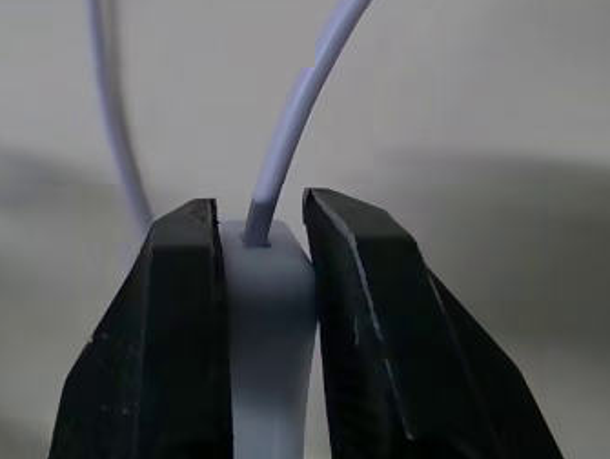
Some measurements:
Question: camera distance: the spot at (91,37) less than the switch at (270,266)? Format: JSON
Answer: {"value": false}

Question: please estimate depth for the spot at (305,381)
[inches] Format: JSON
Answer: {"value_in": 3.7}

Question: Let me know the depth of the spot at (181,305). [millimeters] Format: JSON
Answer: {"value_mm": 71}

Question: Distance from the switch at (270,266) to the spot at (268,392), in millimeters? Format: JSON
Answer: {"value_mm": 15}

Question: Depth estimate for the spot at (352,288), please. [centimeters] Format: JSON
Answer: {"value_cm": 7.8}

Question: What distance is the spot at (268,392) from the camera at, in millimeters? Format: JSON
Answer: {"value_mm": 89}

